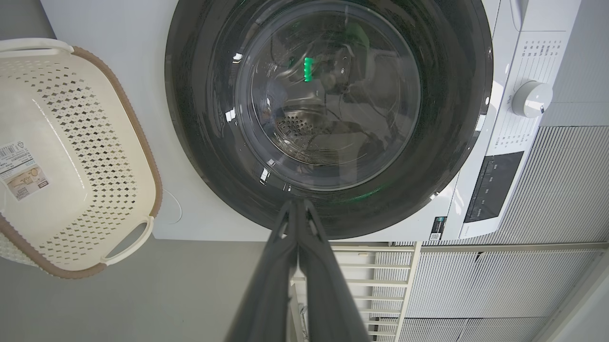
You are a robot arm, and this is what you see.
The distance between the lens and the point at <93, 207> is 39.6cm.
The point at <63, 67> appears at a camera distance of 29.1cm.
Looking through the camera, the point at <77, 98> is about 33.9cm away.
